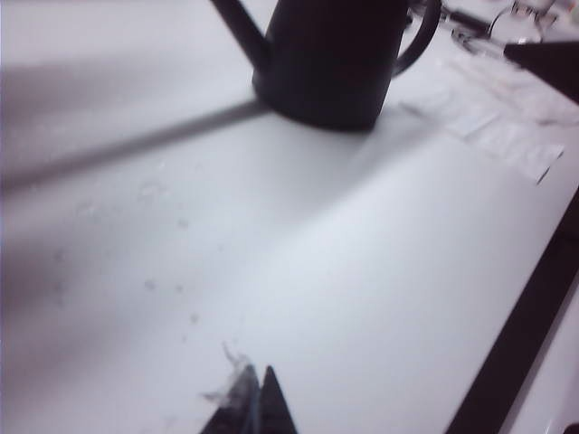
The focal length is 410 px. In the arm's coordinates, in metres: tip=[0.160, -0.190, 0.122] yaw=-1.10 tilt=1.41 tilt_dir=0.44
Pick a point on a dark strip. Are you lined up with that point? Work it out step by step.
Dark strip: at (524, 334)
Spot straight below the gripper: below the picture
Gap right in the picture ~ 0.185 m
Gap up in the picture ~ 0.119 m
Picture right, in the arm's axes = (cos(yaw), sin(yaw)) = (cos(-1.10), sin(-1.10)) = (0.454, -0.891)
Picture up, in the arm's axes = (-sin(yaw), cos(yaw)) = (0.891, 0.454)
Move = gap right * picture right + gap up * picture up = 0.185 * (0.454, -0.891) + 0.119 * (0.891, 0.454) = (0.190, -0.111) m
Target = tip + move = (0.160, -0.190) + (0.190, -0.111) = (0.350, -0.301) m
Distance to move = sqrt(0.190**2 + (-0.111)**2) = 0.220 m
Lined up (within 0.02 m)? 0.220 >= 0.02, so no
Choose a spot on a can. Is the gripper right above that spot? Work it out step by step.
Can: at (330, 54)
Spot straight below the gripper: below the picture
Gap right in the picture ~ 0.039 m
Gap up in the picture ~ 0.331 m
Picture right, in the arm's axes = (cos(yaw), sin(yaw)) = (cos(-1.10), sin(-1.10)) = (0.454, -0.891)
Picture up, in the arm's axes = (-sin(yaw), cos(yaw)) = (0.891, 0.454)
Move = gap right * picture right + gap up * picture up = 0.039 * (0.454, -0.891) + 0.331 * (0.891, 0.454) = (0.313, 0.116) m
Target = tip + move = (0.160, -0.190) + (0.313, 0.116) = (0.473, -0.074) m
Distance to move = sqrt(0.313**2 + 0.116**2) = 0.334 m
Lined up (within 0.02 m)? 0.334 >= 0.02, so no
